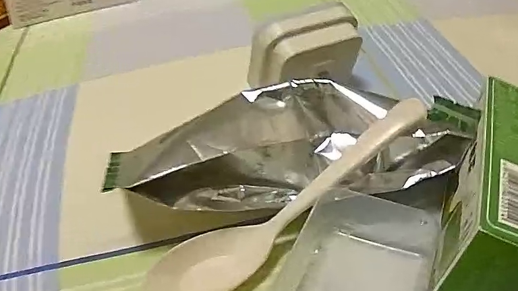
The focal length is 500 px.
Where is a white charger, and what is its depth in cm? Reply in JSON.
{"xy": [305, 45], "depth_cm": 26.5}
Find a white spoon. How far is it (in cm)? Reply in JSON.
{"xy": [259, 237], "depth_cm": 22.4}
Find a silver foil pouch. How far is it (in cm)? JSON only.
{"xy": [251, 151], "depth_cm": 22.4}
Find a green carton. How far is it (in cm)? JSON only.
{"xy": [509, 203], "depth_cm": 17.6}
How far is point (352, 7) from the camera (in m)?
0.422
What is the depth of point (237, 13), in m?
0.411
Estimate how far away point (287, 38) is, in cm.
26.5
